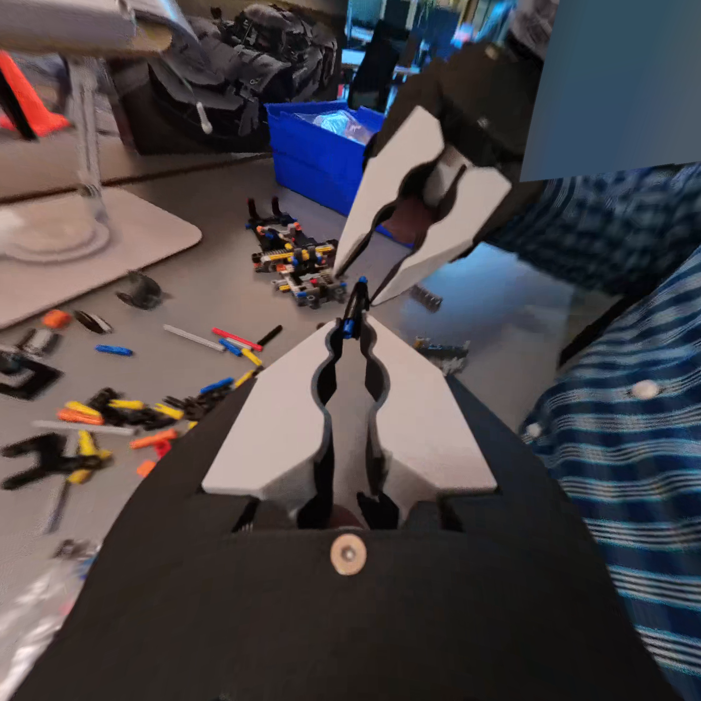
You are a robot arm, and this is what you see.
<question>Can you tell how far the spot at pixel column 519, row 266 is from the camera? [cm] Number only.</question>
<answer>47</answer>
<question>How much is the distance from the spot at pixel column 519, row 266 to the spot at pixel column 243, row 440? [cm] Number only.</question>
<answer>52</answer>
<question>Report the depth value at the spot at pixel column 608, row 305. [cm] Number only.</question>
<answer>71</answer>
<question>does the spot at pixel column 497, row 586 sit further than 10 cm away from the lens
Reply YES or NO.</question>
<answer>NO</answer>
<question>Does the spot at pixel column 495, row 439 or the spot at pixel column 455, row 693 sit farther from the camera?</question>
<answer>spot at pixel column 495, row 439</answer>
<question>Tell me by how much the spot at pixel column 318, row 81 is farther from the camera than the spot at pixel column 243, row 440. [cm] Number only.</question>
<answer>48</answer>
